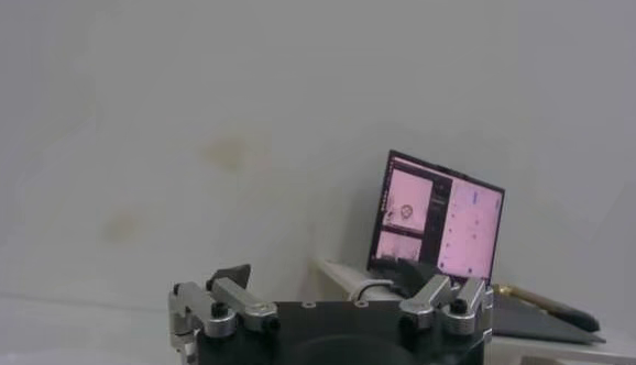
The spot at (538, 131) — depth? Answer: 97.4 cm, roughly.
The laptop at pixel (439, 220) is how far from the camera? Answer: Looks like 78.4 cm.
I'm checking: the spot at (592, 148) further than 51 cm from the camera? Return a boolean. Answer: True
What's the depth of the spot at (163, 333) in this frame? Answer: It's about 56.9 cm away.
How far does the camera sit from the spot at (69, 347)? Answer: About 47.2 cm.
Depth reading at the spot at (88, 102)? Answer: Around 59.3 cm.
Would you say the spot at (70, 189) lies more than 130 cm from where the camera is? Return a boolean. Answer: False
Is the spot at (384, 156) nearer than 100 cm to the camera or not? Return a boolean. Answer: True
